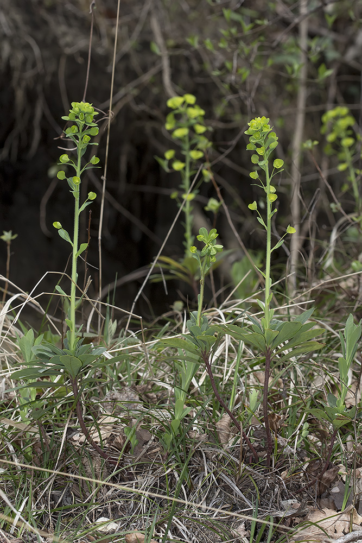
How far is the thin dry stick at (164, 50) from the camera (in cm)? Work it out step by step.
Edges: (152, 4), (172, 96)
Actual span ≈ 22.6 cm
Span in pixels = √((172 − 152)² + (96 − 4)²) = 94 px
Focal length ≈ 2590 px
Distance = focal length × actual span ÷ span in pixels = 2590 × 22.6 ÷ 94 = 622.7 cm
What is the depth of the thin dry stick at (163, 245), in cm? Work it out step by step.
Edges: (202, 164), (124, 330)
Actual span ≈ 25.0 cm
Span in pixels = √((202 − 124)² + (330 − 164)²) = 183 px
Distance = focal length × actual span ÷ span in pixels = 2590 × 25.0 ÷ 183 = 353.8 cm
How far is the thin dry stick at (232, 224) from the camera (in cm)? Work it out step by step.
Edges: (211, 178), (262, 285)
Actual span ≈ 16.7 cm
Span in pixels = √((262 − 211)² + (285 − 178)²) = 119 px
Distance = focal length × actual span ÷ span in pixels = 2590 × 16.7 ÷ 119 = 363.5 cm
